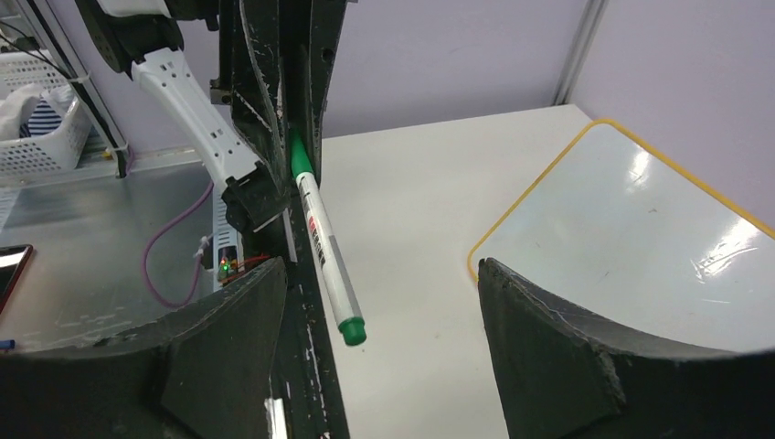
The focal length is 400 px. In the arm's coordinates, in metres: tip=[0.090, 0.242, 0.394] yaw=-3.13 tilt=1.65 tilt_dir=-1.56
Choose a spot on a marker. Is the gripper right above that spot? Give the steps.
Marker: pixel (343, 299)
Going straight down, the gripper lands: below the picture
Offset right in the picture ≈ -0.015 m
Offset up in the picture ≈ -0.005 m, after correcting for the viewing angle (in raw pixels, the point is above the landing spot)
Picture right, in the arm's axes = (cos(yaw), sin(yaw)) = (cos(-3.13), sin(-3.13)) = (-1.000, -0.012)
Picture up, in the arm's axes = (-sin(yaw), cos(yaw)) = (0.012, -1.000)
Move = offset right · picture right + offset up · picture up = -0.015 · (-1.000, -0.012) + (-0.005) · (0.012, -1.000) = (0.015, 0.005) m
New position = tip + move = (0.090, 0.242) + (0.015, 0.005) = (0.105, 0.247) m
Distance to move = √(0.015² + 0.005²) = 0.016 m
Lined up (within 0.02 m)? 0.016 < 0.02, so yes
